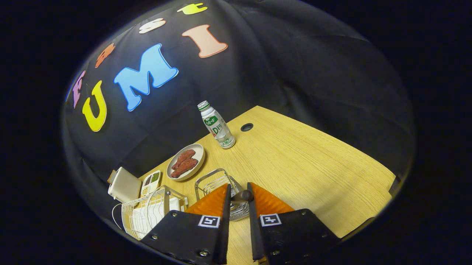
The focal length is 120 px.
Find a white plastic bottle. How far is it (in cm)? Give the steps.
Position in the image: (217, 124)
Opposite edges: (208, 130), (223, 119)
Span in the image = sqrt((223 - 208)^2 + (130 - 119)^2) = 19 px
Real span ≈ 5.9 cm
Depth = focal length * real span / span in the image = 120 * 5.9 / 19 = 37.3 cm
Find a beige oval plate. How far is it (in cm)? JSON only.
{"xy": [197, 150], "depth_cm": 48.1}
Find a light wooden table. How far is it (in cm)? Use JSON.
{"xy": [309, 165], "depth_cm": 22.3}
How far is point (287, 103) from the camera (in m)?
0.70
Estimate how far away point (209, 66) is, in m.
0.49
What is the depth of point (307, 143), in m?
0.28
